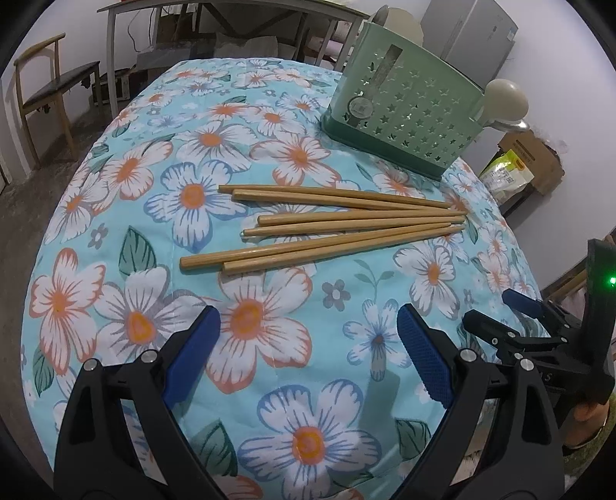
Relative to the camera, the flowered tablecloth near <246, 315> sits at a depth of 113 millimetres.
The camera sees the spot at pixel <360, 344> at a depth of 121 millimetres.
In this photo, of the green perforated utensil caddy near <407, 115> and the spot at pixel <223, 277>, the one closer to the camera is the spot at pixel <223, 277>.
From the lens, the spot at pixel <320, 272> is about 138 millimetres away.
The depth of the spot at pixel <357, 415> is 96 millimetres.
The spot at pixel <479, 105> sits 179 millimetres from the camera.
